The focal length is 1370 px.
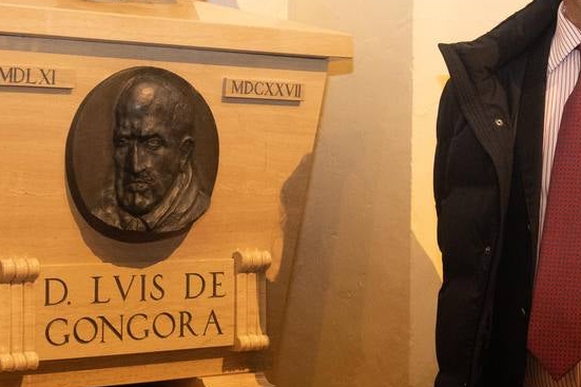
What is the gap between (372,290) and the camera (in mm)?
2795

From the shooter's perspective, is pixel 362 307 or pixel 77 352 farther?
pixel 362 307

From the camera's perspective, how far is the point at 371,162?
110 inches

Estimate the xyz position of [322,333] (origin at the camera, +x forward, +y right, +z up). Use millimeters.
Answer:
(2927, 68, -300)

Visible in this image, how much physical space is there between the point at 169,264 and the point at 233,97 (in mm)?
302

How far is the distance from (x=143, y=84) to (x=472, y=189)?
0.55 metres

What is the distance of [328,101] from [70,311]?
3.05ft

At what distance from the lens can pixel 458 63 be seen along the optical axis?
2102 mm

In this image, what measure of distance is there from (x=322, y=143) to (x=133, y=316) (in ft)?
2.68

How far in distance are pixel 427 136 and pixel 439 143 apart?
1.58 feet

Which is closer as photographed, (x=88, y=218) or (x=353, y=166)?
(x=88, y=218)

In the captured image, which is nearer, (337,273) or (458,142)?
(458,142)

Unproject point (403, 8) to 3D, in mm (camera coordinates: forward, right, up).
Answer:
(2729, 224, 367)

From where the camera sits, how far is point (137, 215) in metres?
2.21

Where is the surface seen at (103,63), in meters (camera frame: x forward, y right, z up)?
(2.20, -0.30, 0.21)

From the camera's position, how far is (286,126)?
7.89 ft

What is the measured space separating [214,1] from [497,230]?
4.09 feet

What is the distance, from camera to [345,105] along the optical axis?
9.44 feet

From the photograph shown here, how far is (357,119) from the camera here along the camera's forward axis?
9.32 ft

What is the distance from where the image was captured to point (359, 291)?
2.83m

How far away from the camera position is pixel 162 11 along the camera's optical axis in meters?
2.32
